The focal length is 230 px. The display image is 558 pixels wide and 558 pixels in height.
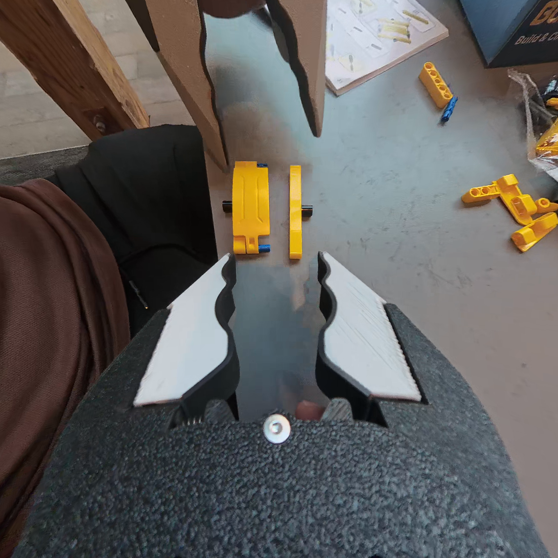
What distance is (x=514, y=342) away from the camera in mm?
148

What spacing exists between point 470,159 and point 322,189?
118 millimetres

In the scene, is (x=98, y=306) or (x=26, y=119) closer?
(x=98, y=306)

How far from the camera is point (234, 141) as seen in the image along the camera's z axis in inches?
7.25

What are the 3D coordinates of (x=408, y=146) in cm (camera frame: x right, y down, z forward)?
(10.1, -10.3, 18.3)

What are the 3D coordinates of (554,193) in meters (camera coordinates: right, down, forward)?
(0.203, -0.063, 0.173)

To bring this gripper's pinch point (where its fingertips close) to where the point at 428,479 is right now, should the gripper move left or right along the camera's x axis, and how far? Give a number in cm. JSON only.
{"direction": "right", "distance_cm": 2.9}

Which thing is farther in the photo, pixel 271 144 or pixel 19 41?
pixel 19 41

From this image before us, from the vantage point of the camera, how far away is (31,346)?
166 mm

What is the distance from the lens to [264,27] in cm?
21.3

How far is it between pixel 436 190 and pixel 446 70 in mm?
121

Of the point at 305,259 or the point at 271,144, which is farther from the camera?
the point at 271,144

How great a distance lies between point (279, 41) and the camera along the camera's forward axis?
167 millimetres

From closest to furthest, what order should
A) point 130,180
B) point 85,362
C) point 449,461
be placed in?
point 449,461 < point 85,362 < point 130,180

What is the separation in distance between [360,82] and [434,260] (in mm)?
162

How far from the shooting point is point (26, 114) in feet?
3.40

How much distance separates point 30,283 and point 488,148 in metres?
0.37

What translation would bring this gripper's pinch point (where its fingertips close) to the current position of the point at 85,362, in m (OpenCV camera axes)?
(-0.161, 0.083, 0.042)

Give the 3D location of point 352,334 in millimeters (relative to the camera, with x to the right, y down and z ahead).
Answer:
(25, 19, 80)

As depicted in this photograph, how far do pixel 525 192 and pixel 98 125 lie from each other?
1.13 metres

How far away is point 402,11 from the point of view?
0.21 meters

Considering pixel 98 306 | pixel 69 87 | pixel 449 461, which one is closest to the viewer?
pixel 449 461

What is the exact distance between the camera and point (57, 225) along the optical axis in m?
0.23

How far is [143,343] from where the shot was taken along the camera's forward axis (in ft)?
0.25

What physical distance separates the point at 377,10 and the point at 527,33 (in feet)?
0.40

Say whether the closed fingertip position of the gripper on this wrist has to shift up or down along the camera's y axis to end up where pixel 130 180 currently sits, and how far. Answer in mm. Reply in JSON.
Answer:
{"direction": "up", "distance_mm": 108}

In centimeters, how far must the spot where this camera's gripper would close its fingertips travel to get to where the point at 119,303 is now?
17.6
